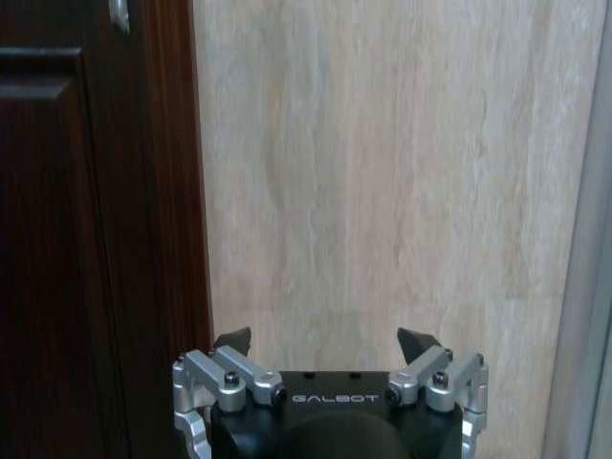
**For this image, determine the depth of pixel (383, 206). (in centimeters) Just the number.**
39.7

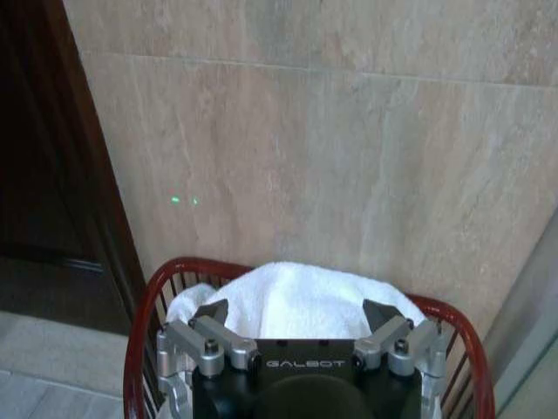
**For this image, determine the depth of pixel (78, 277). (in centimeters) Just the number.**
63.9

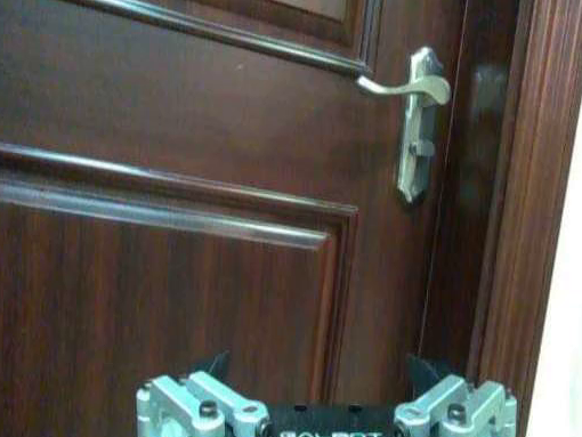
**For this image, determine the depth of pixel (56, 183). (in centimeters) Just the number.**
40.8

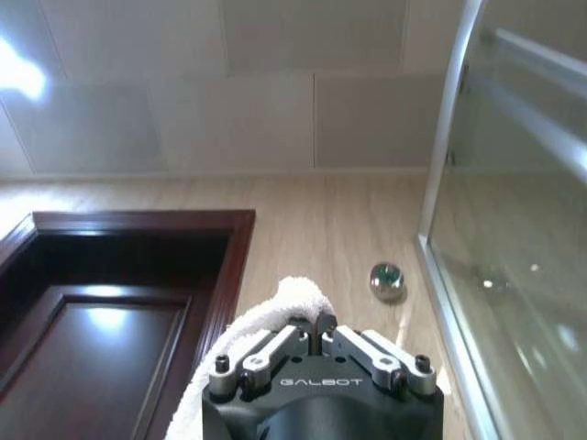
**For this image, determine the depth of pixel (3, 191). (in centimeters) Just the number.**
119.0

